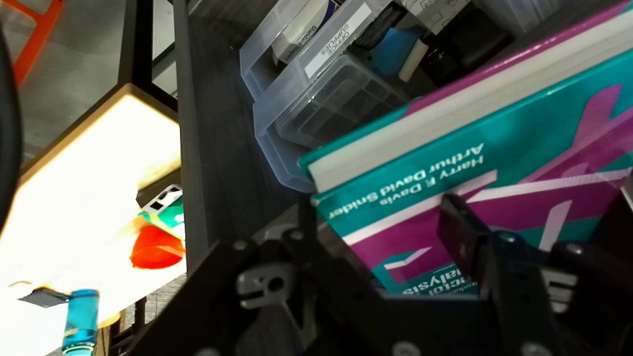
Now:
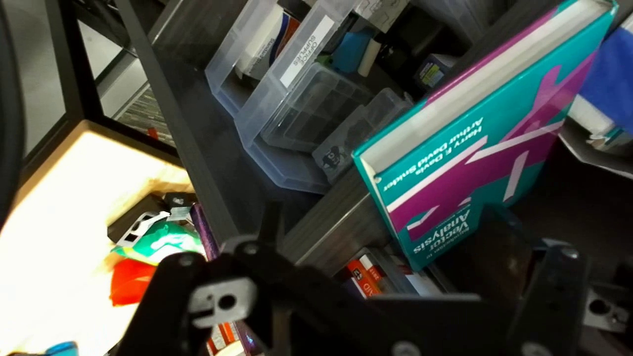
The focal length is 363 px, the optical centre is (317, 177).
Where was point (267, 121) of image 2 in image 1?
[283, 111]
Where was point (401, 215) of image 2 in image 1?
[372, 251]
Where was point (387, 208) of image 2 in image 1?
[345, 240]
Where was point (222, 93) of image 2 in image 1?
[251, 76]
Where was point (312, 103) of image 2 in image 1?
[334, 100]
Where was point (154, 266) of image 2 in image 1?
[177, 238]
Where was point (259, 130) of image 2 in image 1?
[273, 120]
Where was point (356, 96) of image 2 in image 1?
[391, 101]
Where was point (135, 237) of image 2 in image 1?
[161, 206]
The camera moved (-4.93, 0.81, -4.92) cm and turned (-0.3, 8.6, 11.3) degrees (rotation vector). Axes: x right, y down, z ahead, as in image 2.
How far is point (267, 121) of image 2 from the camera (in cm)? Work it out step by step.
Match in image 1: (283, 111)
Lens distortion: small
Without the rotation = (283, 111) rotated by (0.3, -8.6, -11.3) degrees = (214, 121)
Parallax in x = 214 − 267 = -53 px
Pixels from centre = 214 − 317 = -103 px
Depth = (focal length × move right − pixels from centre × move ahead) ÷ parallax = (363 × (-4.93) − (-103) × (-4.92)) ÷ (-53) = (-1789.59 − 506.76) ÷ (-53) = -2296.35 ÷ (-53) = 43.3 cm
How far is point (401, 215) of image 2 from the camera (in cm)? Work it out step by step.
Match in image 1: (372, 251)
Lens distortion: small
Without the rotation = (372, 251) rotated by (0.3, -8.6, -11.3) degrees = (330, 241)
Parallax in x = 330 − 401 = -71 px
Pixels from centre = 330 − 317 = 13 px
Depth = (focal length × move right − pixels from centre × move ahead) ÷ parallax = (363 × (-4.93) − 13 × (-4.92)) ÷ (-71) = (-1789.59 − (-63.96)) ÷ (-71) = -1725.63 ÷ (-71) = 24.3 cm
